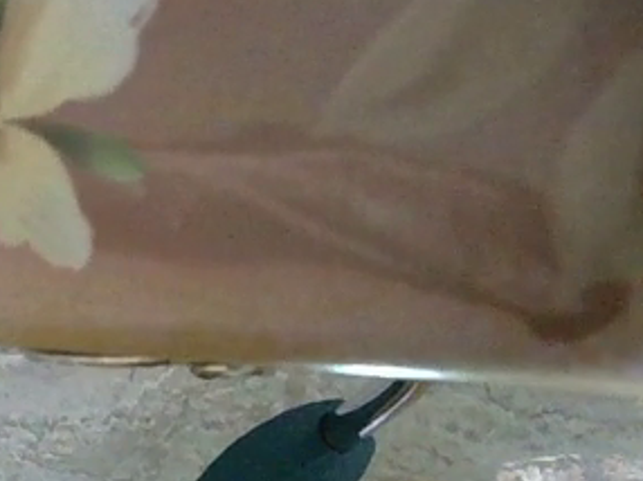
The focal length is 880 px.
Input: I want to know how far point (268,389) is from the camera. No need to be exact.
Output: The depth is 6 in.
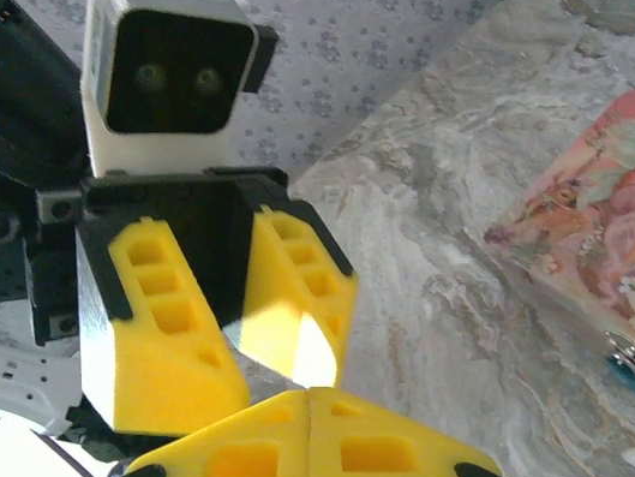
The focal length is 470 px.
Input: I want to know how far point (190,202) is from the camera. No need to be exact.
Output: The depth is 6 in.
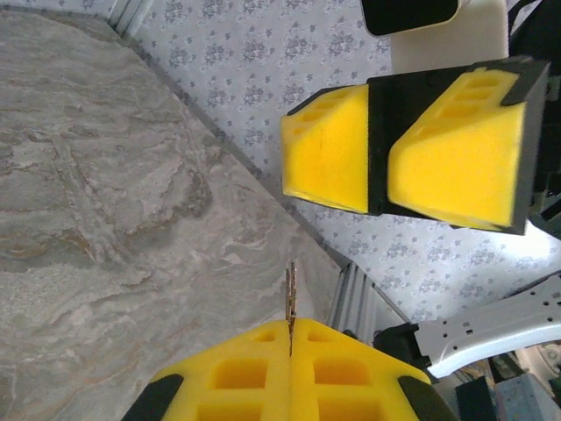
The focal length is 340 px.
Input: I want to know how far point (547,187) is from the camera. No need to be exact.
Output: The depth is 7 in.
